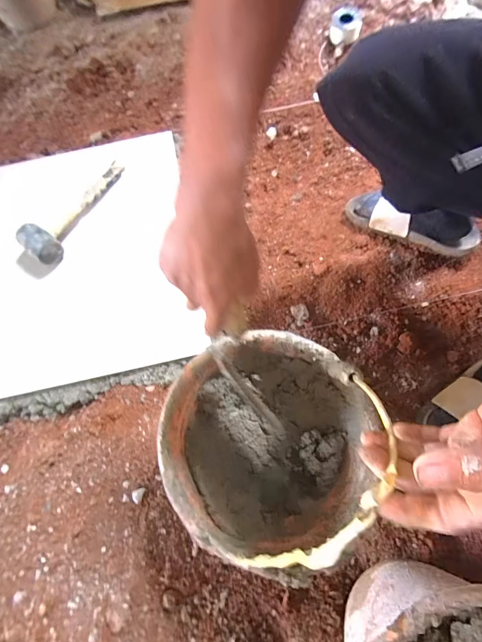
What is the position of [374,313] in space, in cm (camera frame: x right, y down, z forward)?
(27.2, -1.6, 63.0)

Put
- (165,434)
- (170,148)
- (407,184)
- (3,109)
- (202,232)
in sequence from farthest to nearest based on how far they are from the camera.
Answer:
(3,109)
(170,148)
(407,184)
(165,434)
(202,232)

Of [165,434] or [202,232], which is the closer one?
[202,232]

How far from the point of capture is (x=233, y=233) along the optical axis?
22.9cm

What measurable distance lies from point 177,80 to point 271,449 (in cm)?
104.3

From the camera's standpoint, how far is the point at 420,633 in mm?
313

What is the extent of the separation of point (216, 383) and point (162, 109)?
836 mm

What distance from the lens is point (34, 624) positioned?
0.49 m

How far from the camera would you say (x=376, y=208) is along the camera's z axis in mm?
668

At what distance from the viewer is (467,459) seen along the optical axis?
15.8cm

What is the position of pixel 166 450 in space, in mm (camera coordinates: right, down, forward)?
(-92, 161, 384)

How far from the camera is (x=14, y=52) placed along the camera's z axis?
1.05 m

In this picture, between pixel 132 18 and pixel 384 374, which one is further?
pixel 132 18

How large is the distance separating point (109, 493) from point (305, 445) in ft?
1.19

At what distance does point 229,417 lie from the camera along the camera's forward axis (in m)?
0.49

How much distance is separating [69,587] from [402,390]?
0.66 metres

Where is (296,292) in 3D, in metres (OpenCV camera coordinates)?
(0.121, -0.062, 0.670)

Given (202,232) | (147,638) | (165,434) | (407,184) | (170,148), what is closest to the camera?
(202,232)

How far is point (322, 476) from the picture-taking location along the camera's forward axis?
44.4 cm

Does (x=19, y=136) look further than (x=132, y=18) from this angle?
No

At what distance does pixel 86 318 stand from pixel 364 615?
2.193ft

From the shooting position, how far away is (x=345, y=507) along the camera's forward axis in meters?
0.39

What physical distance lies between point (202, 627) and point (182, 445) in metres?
0.31
